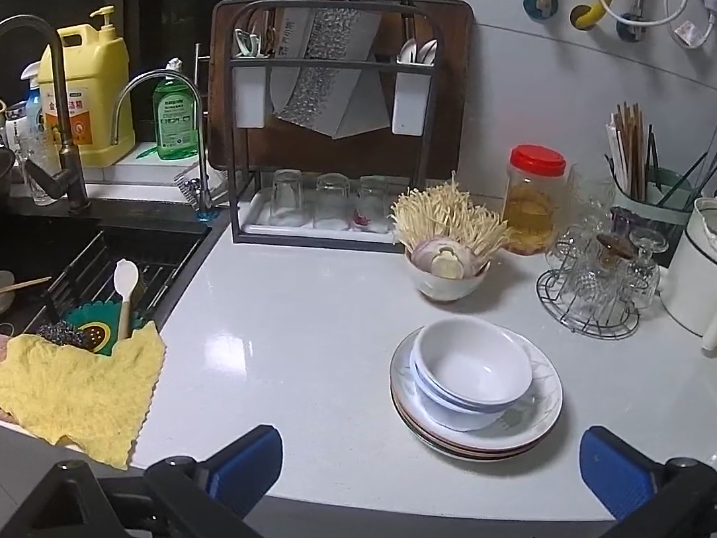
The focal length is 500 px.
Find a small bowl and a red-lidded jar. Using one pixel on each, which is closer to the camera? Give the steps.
Small bowl: pixel (434, 288), depth ~ 63.9 cm
Red-lidded jar: pixel (534, 198), depth ~ 78.1 cm
Depths: 63.9 < 78.1
Closer: small bowl
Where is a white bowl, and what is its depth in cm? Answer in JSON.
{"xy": [467, 357], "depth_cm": 56.4}
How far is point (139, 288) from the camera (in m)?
0.71
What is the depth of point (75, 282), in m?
0.67
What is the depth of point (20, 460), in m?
0.41
